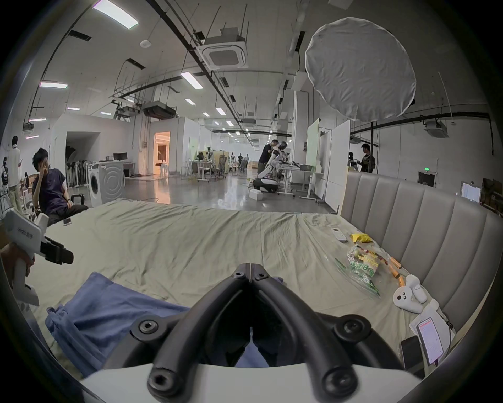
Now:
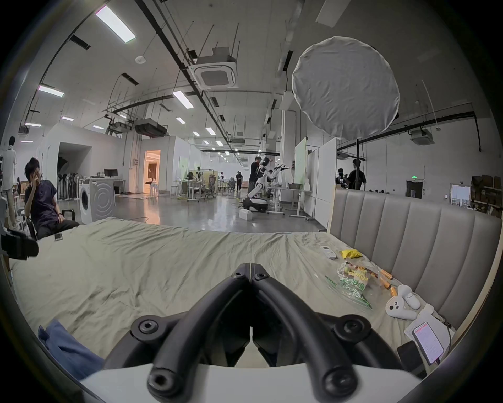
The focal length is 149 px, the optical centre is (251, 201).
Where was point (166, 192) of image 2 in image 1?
[176, 173]
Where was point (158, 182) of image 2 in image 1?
[168, 163]
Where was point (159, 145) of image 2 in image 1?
[168, 127]
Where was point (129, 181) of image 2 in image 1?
[139, 164]
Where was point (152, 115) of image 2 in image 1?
[161, 97]
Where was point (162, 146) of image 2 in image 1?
[171, 128]
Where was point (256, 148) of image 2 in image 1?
[267, 129]
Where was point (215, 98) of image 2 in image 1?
[224, 78]
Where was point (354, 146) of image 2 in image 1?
[368, 131]
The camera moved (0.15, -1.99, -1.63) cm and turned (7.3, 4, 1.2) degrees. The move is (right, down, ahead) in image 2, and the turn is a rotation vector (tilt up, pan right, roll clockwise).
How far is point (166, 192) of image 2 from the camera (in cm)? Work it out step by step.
Same point in image 1: (176, 173)
Lens distortion: too large to triangulate
Estimated depth ≈ 648.1 cm
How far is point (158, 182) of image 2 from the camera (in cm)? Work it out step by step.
Same point in image 1: (168, 163)
Lens distortion: too large to triangulate
Estimated depth ≈ 642.7 cm
